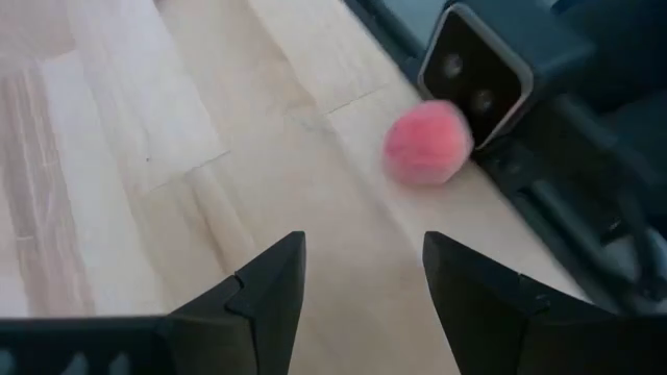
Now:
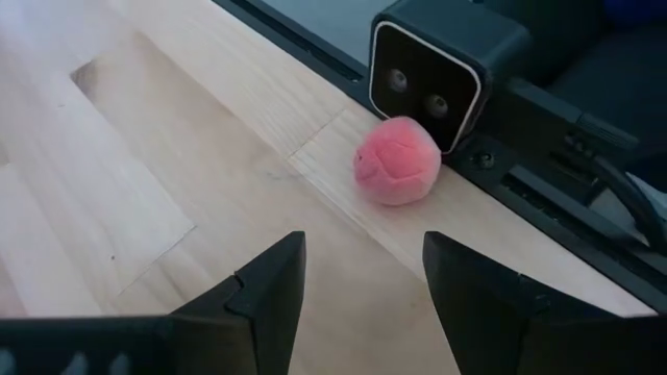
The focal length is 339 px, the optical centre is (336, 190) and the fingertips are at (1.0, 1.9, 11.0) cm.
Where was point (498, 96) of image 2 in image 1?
[542, 107]
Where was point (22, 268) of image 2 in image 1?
[69, 146]
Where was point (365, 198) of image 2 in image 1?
[388, 170]
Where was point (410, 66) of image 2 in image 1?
[468, 56]
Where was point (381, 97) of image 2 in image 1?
[432, 78]
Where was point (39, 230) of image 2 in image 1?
[88, 116]
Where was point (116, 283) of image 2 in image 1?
[146, 183]
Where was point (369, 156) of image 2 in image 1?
[402, 132]
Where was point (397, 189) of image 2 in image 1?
[420, 169]
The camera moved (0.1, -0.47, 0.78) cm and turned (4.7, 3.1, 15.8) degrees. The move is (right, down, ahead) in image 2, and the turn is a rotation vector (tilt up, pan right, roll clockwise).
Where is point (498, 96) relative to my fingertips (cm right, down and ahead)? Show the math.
Match in image 1: (542, 107)
Lens distortion: small
Without the rotation = (542, 107) rotated by (-4.7, -3.1, -15.8) degrees = (489, 90)
Shift in x = 489 − 498 = -9 px, too small to triangulate
Estimated depth ≈ 10.8 cm
Right of the camera = (x − centre x) × depth / focal length = (498 − 336) × 10.8 / 339 = 5.2 cm
Down from the camera = (y − centre y) × depth / focal length = (96 − 190) × 10.8 / 339 = -3.0 cm
Offset = (right, down, depth) − fingertips = (5.2, -3.0, 10.8) − (1.0, 1.9, 11.0) = (4.2, -4.9, -0.2) cm
Would the fingertips close on that exact spot? no
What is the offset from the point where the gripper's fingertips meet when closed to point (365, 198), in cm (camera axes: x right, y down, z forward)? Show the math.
Match in image 1: (388, 170)
Lens distortion: small
Without the rotation = (388, 170) rotated by (-4.7, -3.1, -15.8) degrees = (366, 187)
Shift in y = 187 − 198 = -11 px
Pixels from centre = 187 − 190 = -3 px
Depth = (focal length × move down − pixels from centre × move ahead) / shift = (339 × (-0.47) − (-3) × 0.78) / (-11) = (-159.33 − (-2.34)) / (-11) = -156.99 / (-11) = 14.3 cm
Right of the camera = (x − centre x) × depth / focal length = (365 − 336) × 14.3 / 339 = 1.2 cm
Down from the camera = (y − centre y) × depth / focal length = (198 − 190) × 14.3 / 339 = 0.3 cm
Offset = (right, down, depth) − fingertips = (1.2, 0.3, 14.3) − (1.0, 1.9, 11.0) = (0.2, -1.6, 3.3) cm
Would the fingertips close on that exact spot? no
